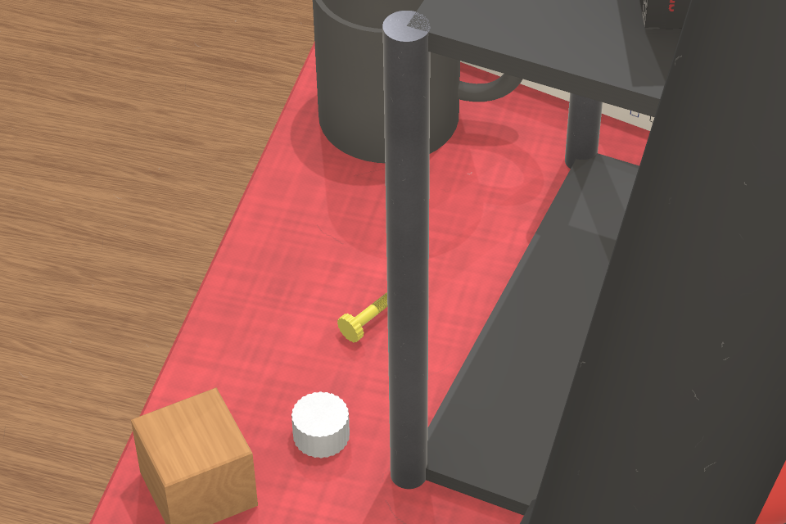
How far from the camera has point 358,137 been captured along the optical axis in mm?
1014

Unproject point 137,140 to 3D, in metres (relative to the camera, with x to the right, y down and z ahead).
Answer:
(-0.289, -0.138, 2.173)

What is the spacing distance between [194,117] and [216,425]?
1.374 metres

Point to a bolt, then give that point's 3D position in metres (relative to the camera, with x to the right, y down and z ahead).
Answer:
[356, 322], at (-0.018, 0.030, 0.930)

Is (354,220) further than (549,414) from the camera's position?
Yes

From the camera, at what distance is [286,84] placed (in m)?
2.234

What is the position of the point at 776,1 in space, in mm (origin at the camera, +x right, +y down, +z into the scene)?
(78, -53, 390)

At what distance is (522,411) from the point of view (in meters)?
0.898

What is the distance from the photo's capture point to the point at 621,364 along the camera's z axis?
497 mm

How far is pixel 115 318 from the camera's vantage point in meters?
1.993

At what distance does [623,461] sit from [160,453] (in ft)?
1.199

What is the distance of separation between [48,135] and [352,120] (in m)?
1.232

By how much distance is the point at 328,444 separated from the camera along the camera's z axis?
0.885m

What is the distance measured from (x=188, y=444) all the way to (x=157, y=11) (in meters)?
1.541

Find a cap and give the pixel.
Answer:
(320, 424)

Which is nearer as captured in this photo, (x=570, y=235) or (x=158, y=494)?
(x=158, y=494)

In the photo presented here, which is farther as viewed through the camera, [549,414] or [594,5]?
[549,414]

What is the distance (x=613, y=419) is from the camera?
512 millimetres

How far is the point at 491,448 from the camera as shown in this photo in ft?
2.898
